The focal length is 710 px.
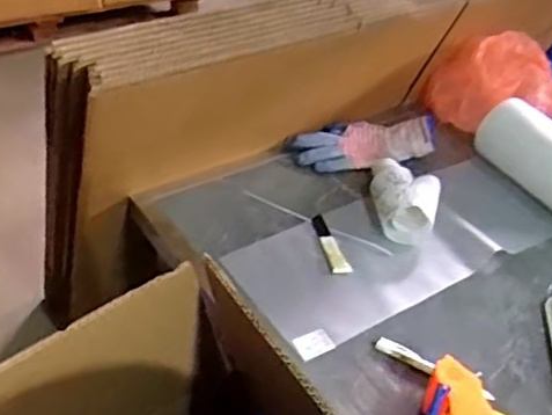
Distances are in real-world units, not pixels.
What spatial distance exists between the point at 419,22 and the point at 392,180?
229 mm

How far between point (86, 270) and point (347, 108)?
0.45 meters

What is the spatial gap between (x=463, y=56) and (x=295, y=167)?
30.3cm

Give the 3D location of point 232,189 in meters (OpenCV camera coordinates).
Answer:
(-0.060, -0.024, 0.968)

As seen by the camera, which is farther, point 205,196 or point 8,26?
point 8,26

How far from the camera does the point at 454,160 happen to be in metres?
1.01

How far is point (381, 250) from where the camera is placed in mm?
895

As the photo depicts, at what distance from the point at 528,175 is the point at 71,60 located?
23.93 inches

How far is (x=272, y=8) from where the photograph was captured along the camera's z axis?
893 mm

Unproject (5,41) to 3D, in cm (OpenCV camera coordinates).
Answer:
(-72.6, -44.6, 191.9)

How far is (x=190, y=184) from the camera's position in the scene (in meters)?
0.97

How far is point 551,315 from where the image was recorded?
82.1 cm

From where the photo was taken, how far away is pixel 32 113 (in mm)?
1821

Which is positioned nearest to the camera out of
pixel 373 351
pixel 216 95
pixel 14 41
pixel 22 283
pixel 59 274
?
pixel 373 351

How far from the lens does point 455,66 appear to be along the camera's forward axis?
106.4 centimetres

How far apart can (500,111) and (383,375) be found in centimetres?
42.7

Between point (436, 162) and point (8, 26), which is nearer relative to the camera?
point (436, 162)

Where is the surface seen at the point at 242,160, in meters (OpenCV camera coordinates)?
(-0.047, -0.066, 1.006)

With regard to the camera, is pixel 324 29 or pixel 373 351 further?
pixel 324 29

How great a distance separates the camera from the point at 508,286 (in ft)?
2.82

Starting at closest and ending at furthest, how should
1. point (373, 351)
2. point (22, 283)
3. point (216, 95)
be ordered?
point (373, 351) < point (216, 95) < point (22, 283)

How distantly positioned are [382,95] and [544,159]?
0.26 m

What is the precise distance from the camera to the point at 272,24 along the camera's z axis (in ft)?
2.81
